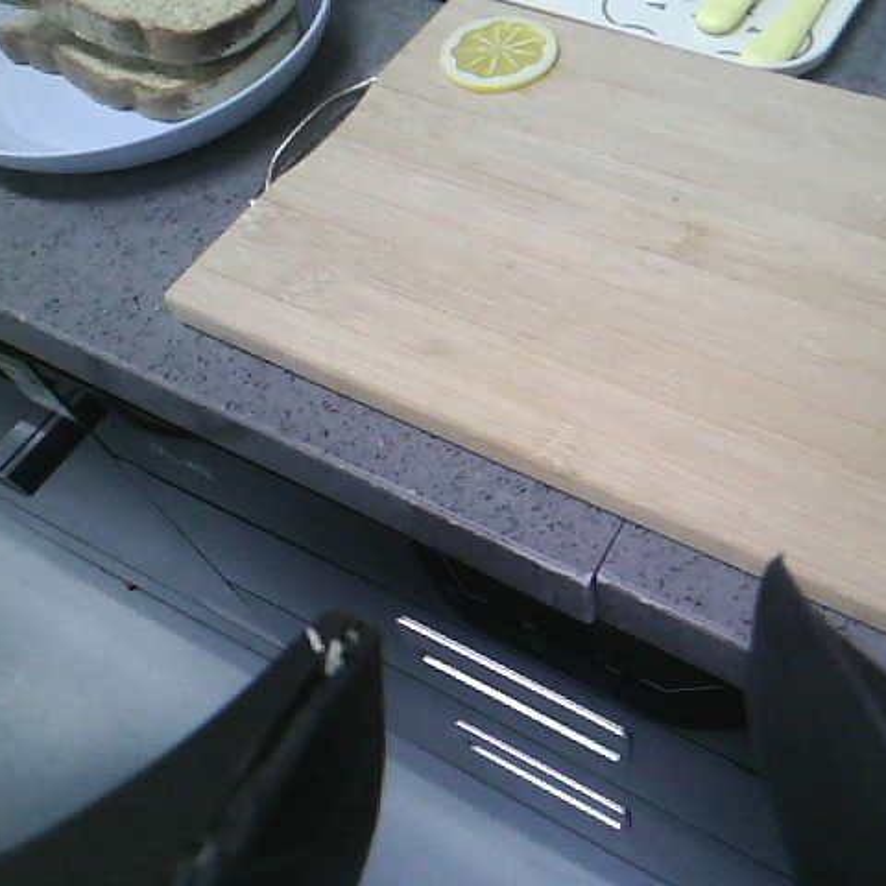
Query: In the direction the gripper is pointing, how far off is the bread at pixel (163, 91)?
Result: approximately 37.6 cm
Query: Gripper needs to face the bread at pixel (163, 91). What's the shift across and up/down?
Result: left 19.0 cm; up 6.5 cm
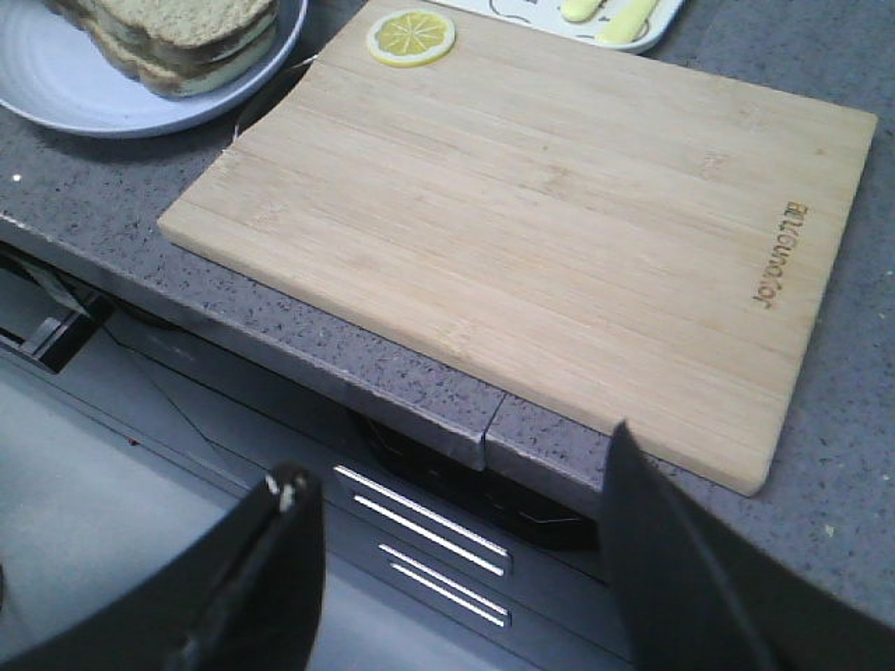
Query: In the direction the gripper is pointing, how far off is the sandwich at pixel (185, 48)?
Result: approximately 36.1 cm
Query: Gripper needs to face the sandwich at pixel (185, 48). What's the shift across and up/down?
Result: left 16.5 cm; up 7.7 cm
